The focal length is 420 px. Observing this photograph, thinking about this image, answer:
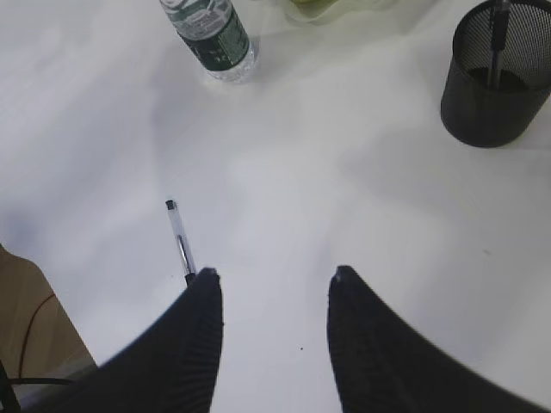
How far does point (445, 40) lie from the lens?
1.428 ft

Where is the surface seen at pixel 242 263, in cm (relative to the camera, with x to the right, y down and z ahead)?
(-3.5, 7.3, 41.9)

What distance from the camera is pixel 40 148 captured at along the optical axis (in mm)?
529

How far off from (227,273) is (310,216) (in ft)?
0.327

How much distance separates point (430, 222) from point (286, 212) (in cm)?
13.6

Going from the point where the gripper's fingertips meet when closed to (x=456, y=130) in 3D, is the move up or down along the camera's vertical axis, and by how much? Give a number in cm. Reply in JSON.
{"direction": "up", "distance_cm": 8.0}

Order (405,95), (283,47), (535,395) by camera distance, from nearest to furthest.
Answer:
(535,395)
(405,95)
(283,47)

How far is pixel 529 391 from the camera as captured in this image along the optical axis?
0.331 meters

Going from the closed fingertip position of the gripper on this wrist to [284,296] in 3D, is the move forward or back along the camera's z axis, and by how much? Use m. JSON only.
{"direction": "forward", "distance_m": 0.278}

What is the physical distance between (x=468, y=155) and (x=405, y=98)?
83 millimetres

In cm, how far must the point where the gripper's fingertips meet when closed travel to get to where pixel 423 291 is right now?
28.8

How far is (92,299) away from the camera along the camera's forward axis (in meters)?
0.450

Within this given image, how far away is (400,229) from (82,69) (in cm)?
44.3

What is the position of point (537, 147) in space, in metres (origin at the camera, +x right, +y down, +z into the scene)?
(0.234, -0.038, 0.383)

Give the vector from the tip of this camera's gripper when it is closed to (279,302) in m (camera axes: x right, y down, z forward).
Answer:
(0.003, 0.081, 0.277)

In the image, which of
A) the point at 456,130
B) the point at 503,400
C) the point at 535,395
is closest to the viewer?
the point at 503,400

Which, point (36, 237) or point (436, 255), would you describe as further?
point (36, 237)

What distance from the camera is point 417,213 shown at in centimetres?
39.1

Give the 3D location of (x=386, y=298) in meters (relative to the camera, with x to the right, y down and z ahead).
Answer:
(0.097, 0.097, 0.377)

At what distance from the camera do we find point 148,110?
503 millimetres

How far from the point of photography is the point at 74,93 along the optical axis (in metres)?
0.541

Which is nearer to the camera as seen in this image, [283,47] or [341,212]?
[341,212]

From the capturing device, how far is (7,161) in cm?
53.8

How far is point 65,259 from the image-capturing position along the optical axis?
18.63 inches

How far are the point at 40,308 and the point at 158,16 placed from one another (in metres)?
1.143

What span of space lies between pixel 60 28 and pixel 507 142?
56.8 cm

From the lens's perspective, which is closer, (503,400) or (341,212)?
(503,400)
